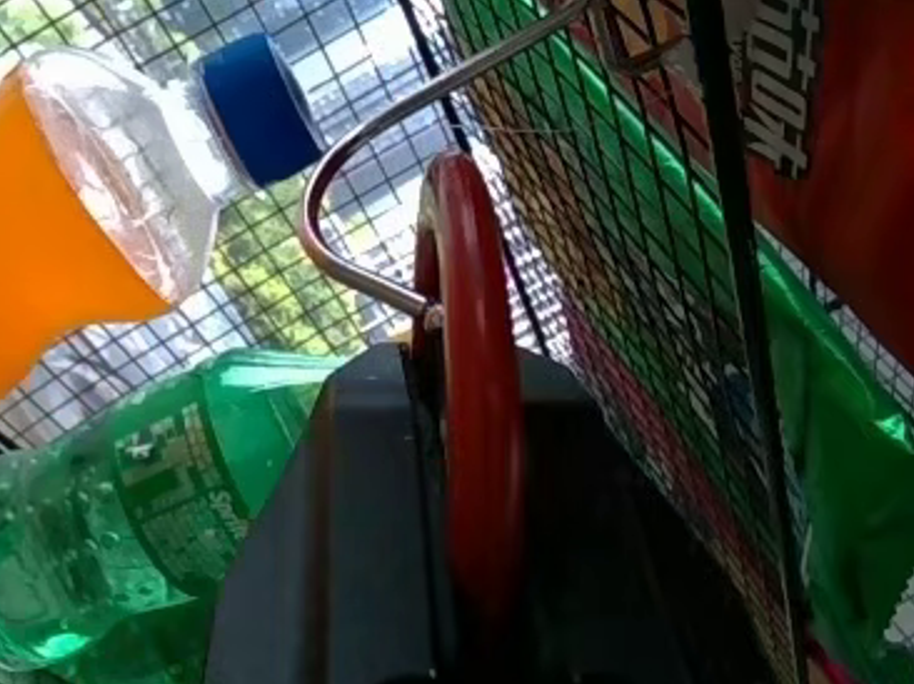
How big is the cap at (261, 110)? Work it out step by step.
True size ≈ 2.8 cm
Edge pixels: (228, 43), (292, 173)
Apparent size = √((292 - 228)² + (173 - 43)²) = 145 px
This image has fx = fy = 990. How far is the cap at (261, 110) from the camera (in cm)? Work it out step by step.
Distance = focal length × true size / apparent size = 990 × 2.8 / 145 = 19.1 cm
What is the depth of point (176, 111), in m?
0.194
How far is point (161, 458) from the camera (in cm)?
26.5
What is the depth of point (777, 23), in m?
0.122
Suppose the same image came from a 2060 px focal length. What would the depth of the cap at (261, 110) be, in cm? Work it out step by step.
Distance = focal length × true size / apparent size = 2060 × 2.8 / 145 = 39.8 cm
